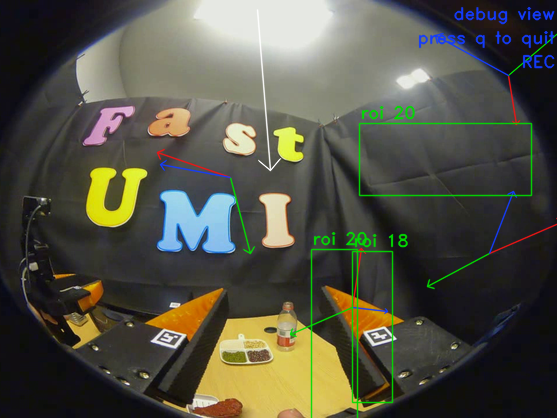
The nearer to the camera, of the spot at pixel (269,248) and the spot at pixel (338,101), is the spot at pixel (269,248).
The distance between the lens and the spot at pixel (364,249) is 857 mm.
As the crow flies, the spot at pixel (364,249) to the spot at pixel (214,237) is 725 mm.
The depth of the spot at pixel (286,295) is 808 mm.
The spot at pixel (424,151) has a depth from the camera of 671 mm.
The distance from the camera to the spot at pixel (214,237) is 759 mm.
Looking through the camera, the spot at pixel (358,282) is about 828 mm away.
